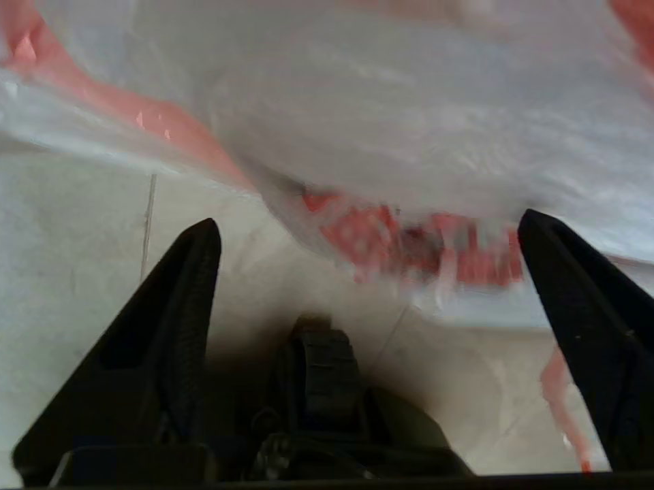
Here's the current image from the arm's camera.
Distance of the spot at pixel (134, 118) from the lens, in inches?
Around 15.0 in.

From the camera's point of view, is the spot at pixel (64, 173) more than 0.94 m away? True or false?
False.

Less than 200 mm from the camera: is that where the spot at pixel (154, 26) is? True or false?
False.

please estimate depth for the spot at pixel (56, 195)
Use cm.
Its depth is about 40.7 cm.

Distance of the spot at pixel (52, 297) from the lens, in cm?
It's 47.1 cm away.

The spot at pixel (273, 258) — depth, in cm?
Around 47.8 cm.

